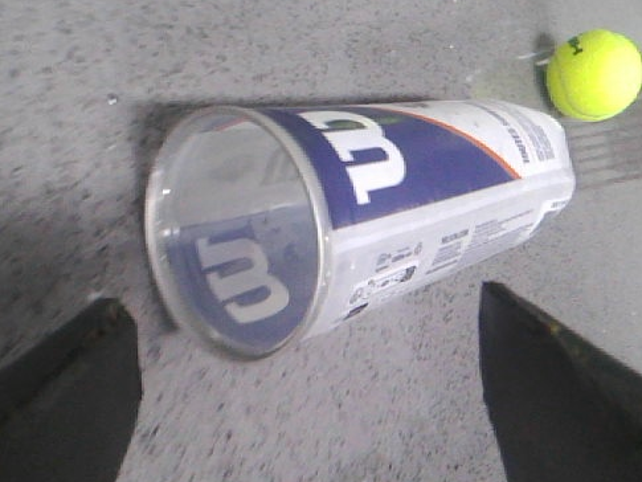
Camera-to-spot at x=311, y=21 range? In inches, please.

11.1 inches

Say how far the spot at x=311, y=21 is from the spot at x=21, y=466. In inches, please.

9.6 inches

Which is closer to the camera if you compare the spot at x=21, y=466 and the spot at x=215, y=289?

the spot at x=21, y=466

At what distance from the camera does the spot at x=335, y=343 appear? In inches, please.

10.7 inches

Which of the spot at x=563, y=364 and the spot at x=396, y=301 is at the front, depth-wise?

the spot at x=563, y=364

What's the straight distance from the spot at x=215, y=289 over to the spot at x=396, y=301? In inches, please.

4.9 inches

